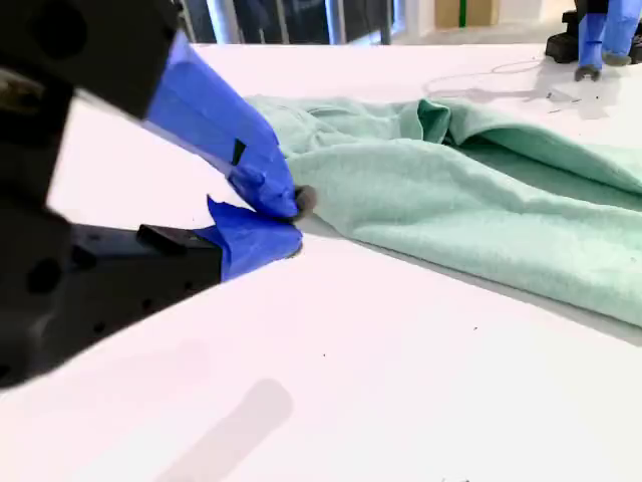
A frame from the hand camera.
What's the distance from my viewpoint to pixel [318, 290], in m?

0.129 metres

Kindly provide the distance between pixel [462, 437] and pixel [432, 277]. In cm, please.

5.2 centimetres

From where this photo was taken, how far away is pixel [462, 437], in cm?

8.7 centimetres

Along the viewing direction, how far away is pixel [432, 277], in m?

0.127 metres

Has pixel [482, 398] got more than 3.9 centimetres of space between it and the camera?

yes

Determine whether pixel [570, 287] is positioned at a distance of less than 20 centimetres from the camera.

yes

